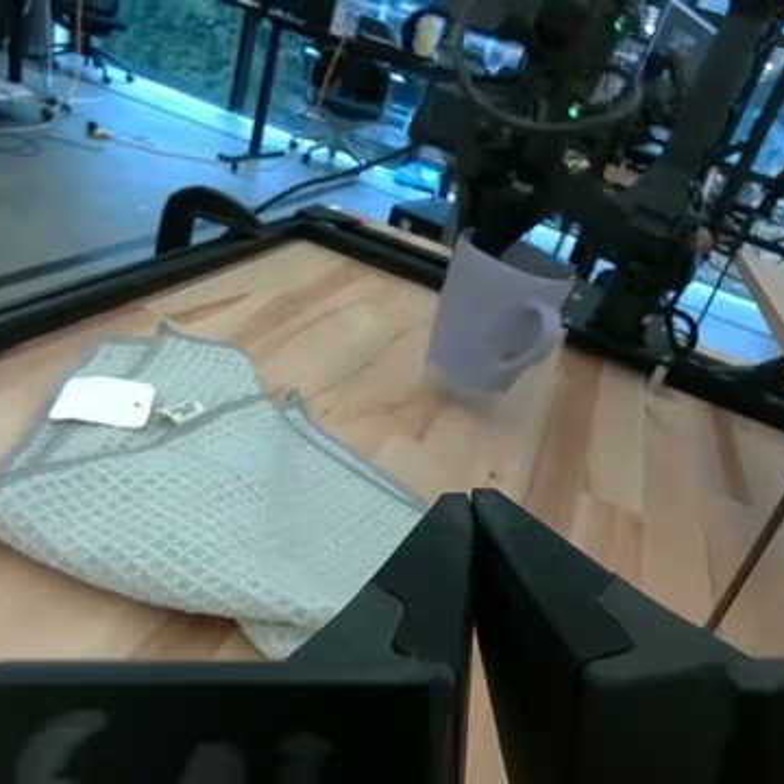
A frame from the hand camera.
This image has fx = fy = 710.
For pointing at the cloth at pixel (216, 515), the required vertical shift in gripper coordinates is down.
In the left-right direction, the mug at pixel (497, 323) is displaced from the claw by 0.057 m right.
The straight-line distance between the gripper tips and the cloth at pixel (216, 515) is 0.227 m.
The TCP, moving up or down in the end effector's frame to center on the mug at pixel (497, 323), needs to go 0.064 m down.
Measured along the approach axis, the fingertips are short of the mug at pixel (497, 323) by 0.390 m.
